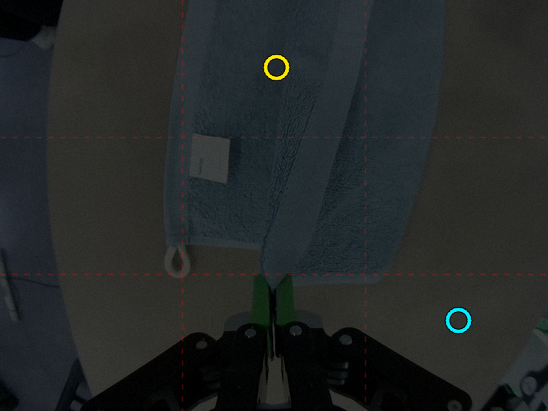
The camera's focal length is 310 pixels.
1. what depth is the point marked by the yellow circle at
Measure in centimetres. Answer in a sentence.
The camera is 20.0 centimeters from the point marked by the yellow circle.
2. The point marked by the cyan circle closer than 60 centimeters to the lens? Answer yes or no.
yes
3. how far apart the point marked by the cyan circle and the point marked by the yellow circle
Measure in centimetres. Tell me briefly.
About 30.9 centimeters apart.
